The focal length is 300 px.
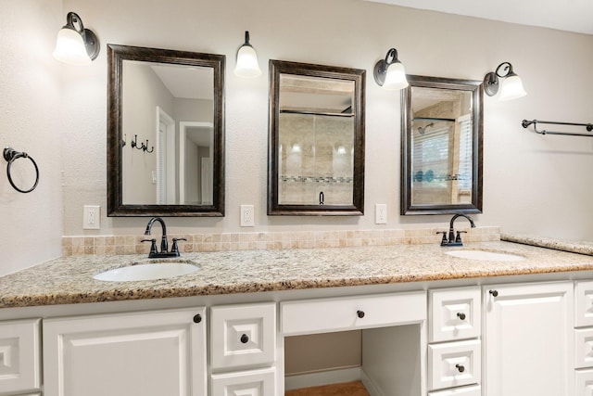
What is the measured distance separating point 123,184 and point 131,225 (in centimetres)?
22

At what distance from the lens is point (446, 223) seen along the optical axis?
1.94 meters

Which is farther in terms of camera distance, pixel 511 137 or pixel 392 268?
pixel 511 137

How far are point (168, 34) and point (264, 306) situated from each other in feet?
4.81

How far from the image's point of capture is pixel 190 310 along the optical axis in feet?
3.34

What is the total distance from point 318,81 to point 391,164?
26.4 inches

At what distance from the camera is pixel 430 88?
1895 millimetres

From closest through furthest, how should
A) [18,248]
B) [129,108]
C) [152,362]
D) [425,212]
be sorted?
1. [152,362]
2. [18,248]
3. [129,108]
4. [425,212]

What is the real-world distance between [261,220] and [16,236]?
1.04 meters

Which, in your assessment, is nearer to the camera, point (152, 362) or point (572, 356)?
point (152, 362)

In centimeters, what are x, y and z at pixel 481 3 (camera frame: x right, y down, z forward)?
(114, -120, 183)

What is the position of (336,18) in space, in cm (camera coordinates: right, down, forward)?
(24, -107, 177)

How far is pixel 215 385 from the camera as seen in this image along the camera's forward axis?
3.42 feet

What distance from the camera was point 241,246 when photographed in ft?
5.41

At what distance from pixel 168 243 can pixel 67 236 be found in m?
0.48

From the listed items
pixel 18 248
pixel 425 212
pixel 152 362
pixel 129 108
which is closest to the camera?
pixel 152 362

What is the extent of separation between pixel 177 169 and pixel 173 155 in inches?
3.0

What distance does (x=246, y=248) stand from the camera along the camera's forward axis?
1.66 meters

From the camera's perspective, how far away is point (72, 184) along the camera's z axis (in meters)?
1.50

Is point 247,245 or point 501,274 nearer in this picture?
point 501,274

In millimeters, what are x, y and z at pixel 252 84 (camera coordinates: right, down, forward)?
(-246, -632, 1668)

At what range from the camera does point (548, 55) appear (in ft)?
6.91

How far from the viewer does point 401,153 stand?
1848mm
